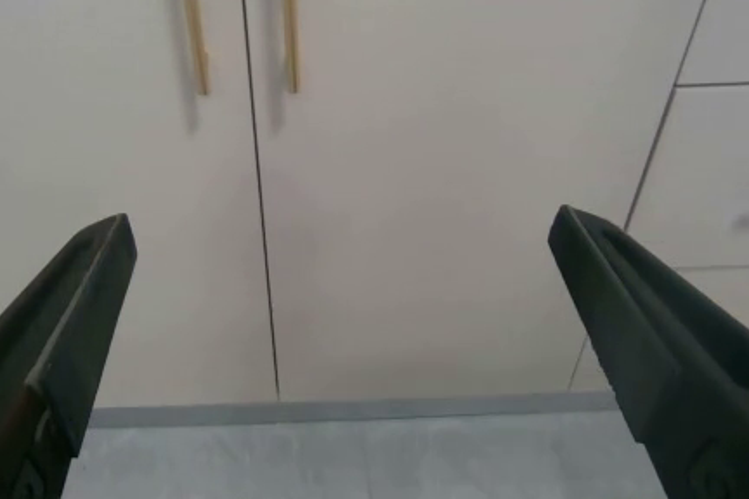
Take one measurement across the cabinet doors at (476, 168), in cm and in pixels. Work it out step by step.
Real size: about 39.0 cm
Endpoints: (264, 168), (640, 168)
Size in pixels = 640 - 264 = 376 px
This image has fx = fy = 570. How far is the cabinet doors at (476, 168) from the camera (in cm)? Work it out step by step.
Distance = focal length * real size / size in pixels = 570 * 39.0 / 376 = 59.1 cm
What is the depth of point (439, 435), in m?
0.853
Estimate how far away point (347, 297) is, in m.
0.680
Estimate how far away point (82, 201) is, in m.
0.599
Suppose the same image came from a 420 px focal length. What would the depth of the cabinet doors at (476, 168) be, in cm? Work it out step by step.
Distance = focal length * real size / size in pixels = 420 * 39.0 / 376 = 43.6 cm
